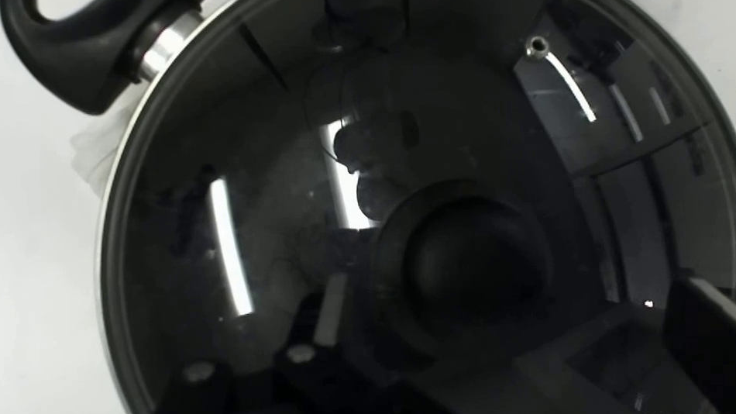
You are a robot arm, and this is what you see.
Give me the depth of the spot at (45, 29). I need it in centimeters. 20.7 centimeters or so.
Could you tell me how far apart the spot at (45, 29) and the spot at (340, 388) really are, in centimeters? Looks like 17.5 centimeters.
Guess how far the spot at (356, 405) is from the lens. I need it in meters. I'd say 0.093 meters.
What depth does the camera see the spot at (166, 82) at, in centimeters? Maybe 20.8 centimeters.
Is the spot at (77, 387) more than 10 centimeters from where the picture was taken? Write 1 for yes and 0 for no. 1
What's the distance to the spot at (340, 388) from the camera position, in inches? Depth: 4.1 inches.
